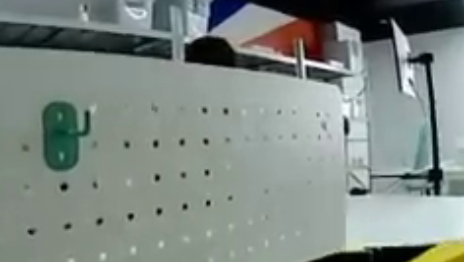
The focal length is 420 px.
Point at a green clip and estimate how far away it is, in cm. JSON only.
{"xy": [63, 134], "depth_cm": 26.5}
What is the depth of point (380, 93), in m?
4.899
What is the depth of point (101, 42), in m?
2.707
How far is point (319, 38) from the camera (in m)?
4.671
